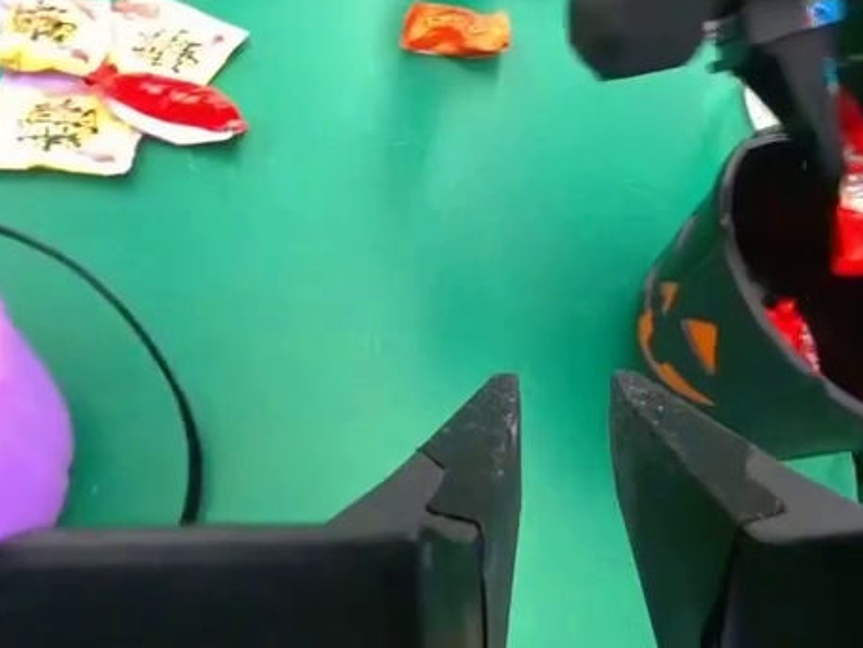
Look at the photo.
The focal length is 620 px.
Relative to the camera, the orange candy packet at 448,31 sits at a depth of 45.8 cm.
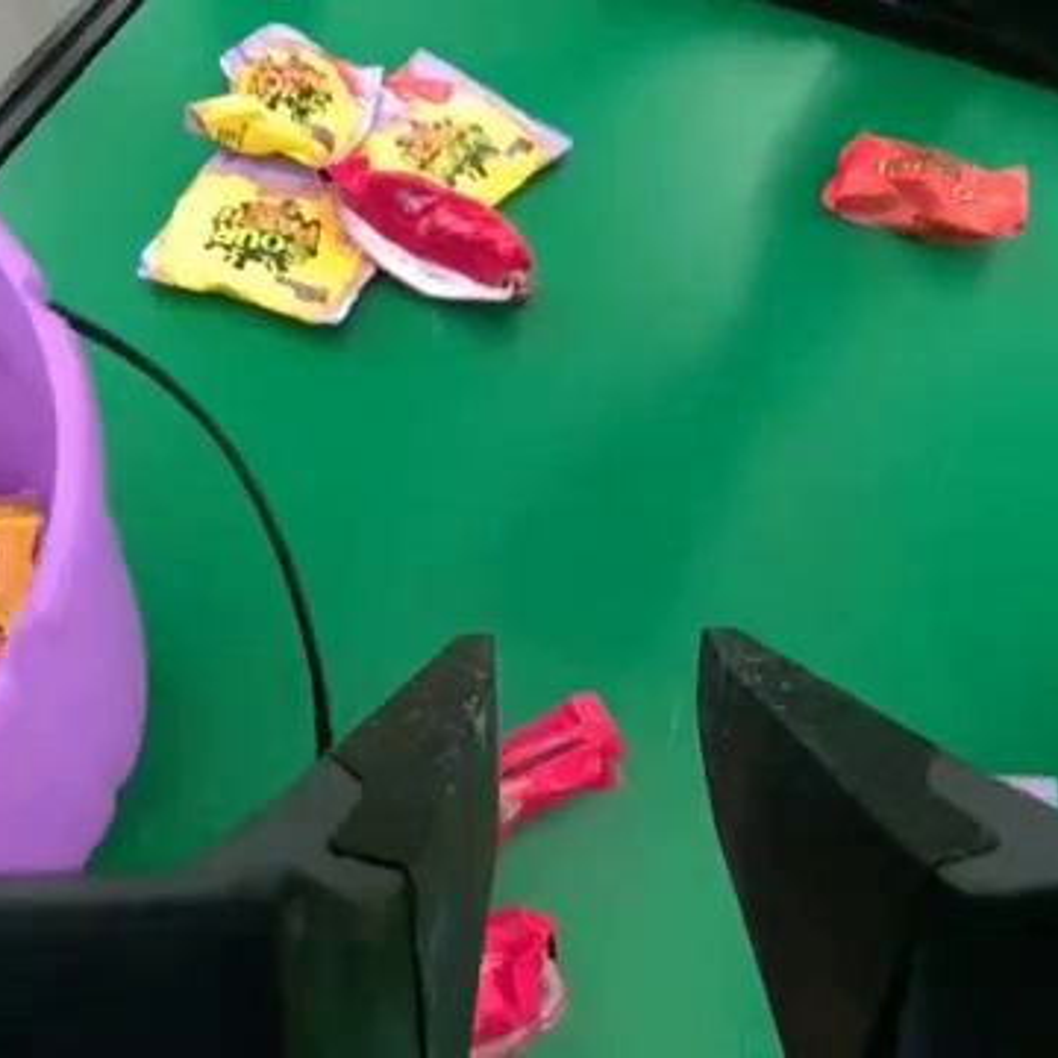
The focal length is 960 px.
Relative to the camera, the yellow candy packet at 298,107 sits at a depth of 36.3 cm.
